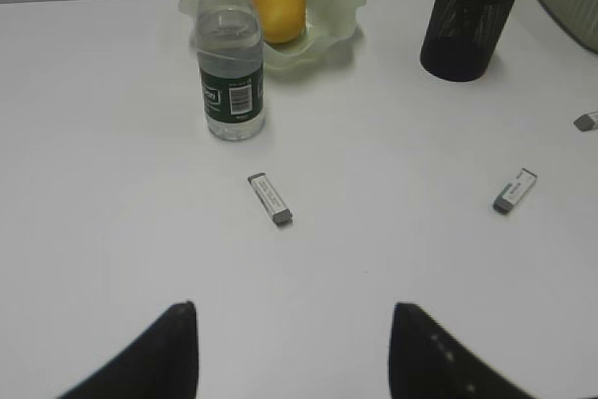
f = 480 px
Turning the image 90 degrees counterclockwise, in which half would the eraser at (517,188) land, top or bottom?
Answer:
top
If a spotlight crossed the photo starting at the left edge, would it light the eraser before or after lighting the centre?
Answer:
after
